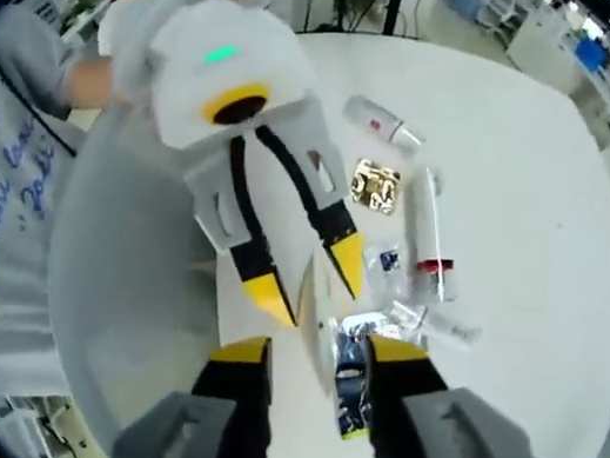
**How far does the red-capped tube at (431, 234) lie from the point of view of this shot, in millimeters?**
approximately 268 millimeters

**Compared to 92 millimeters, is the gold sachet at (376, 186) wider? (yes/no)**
no

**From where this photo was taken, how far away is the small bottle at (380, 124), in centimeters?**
approximately 32.2 centimeters

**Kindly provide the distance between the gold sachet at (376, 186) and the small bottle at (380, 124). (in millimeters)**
approximately 95 millimeters

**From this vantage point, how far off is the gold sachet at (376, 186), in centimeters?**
approximately 31.1 centimeters

